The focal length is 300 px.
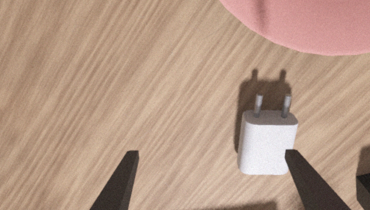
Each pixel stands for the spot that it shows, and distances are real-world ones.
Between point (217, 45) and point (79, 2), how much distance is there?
87 millimetres

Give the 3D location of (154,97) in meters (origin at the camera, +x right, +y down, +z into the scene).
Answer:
(-0.020, -0.005, 0.205)

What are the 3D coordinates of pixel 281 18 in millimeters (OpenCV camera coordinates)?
(54, -49, 166)

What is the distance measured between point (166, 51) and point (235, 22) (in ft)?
0.153

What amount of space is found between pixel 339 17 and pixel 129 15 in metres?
0.123

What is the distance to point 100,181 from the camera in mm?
236

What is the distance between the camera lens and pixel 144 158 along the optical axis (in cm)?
22.7

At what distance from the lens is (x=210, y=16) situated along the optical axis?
182 mm

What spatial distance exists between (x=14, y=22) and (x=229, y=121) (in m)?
0.150

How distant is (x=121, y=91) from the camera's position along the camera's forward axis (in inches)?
7.99

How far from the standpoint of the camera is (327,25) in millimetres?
169

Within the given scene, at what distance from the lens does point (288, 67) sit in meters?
0.196

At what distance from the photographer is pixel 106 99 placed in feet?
0.674

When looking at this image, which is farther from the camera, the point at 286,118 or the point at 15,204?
the point at 15,204

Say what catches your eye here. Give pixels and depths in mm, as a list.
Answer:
- plug (266, 139): 196 mm

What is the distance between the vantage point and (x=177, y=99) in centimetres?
20.6

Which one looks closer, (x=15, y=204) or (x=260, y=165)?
(x=260, y=165)

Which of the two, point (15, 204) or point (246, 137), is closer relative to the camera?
point (246, 137)
